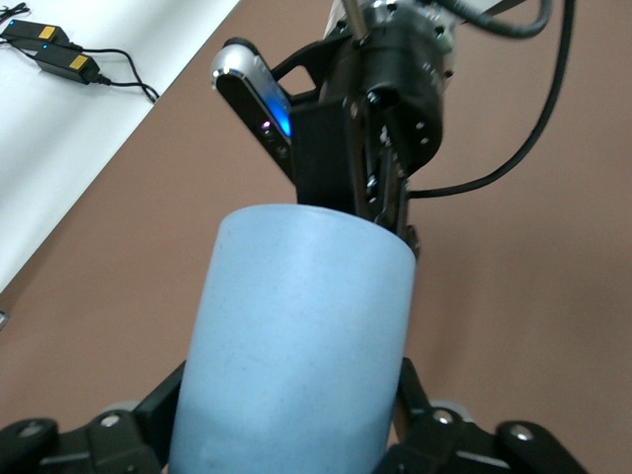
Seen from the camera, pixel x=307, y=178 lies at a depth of 15 cm.
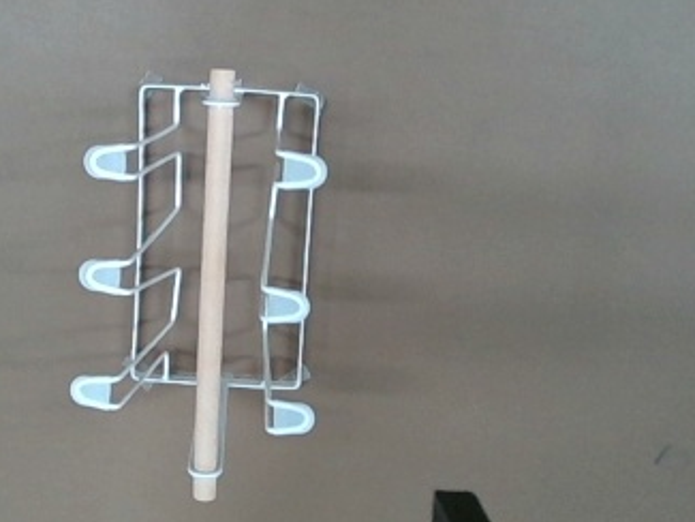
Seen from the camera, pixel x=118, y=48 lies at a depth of 59 cm.
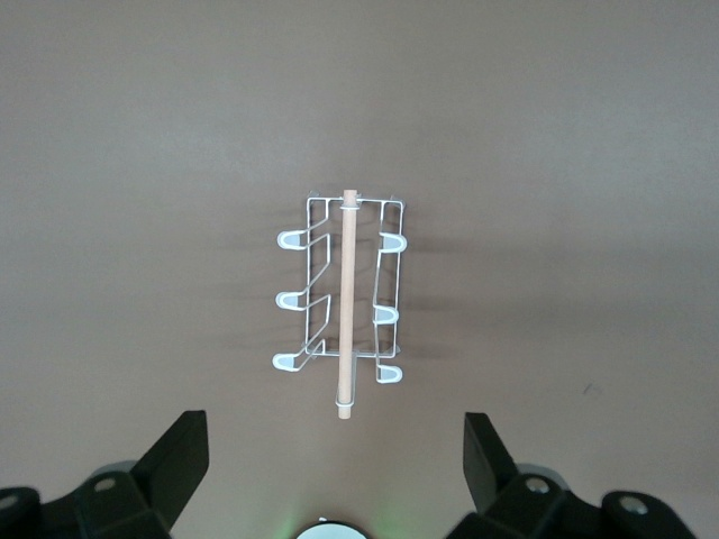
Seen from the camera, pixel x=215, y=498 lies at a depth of 71 cm.
